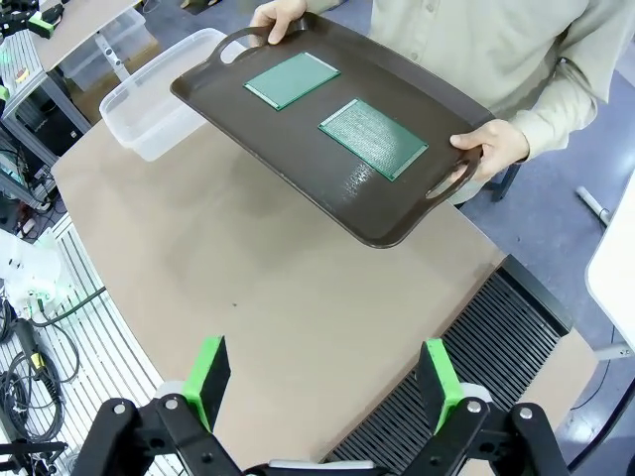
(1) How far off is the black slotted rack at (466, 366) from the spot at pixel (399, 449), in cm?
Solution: 17.1 cm
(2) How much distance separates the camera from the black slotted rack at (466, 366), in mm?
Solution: 517 mm
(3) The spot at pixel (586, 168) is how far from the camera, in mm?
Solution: 1617 mm
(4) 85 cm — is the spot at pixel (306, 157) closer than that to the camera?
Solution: yes
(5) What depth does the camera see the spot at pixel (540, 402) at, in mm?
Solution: 498 mm
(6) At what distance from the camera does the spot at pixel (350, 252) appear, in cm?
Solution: 61.3 cm
